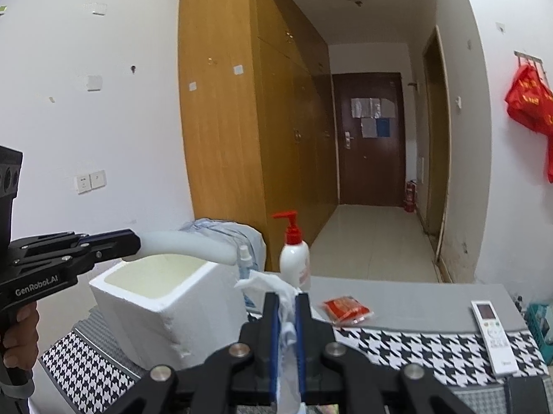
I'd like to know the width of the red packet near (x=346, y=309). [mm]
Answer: 69 millimeters.
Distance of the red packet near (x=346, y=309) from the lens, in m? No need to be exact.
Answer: 0.43 meters.
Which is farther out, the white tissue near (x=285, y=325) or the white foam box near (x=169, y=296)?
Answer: The white foam box.
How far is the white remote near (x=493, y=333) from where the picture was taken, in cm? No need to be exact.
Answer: 30 centimeters.
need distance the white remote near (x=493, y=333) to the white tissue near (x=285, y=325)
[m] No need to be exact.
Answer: 0.42 meters.
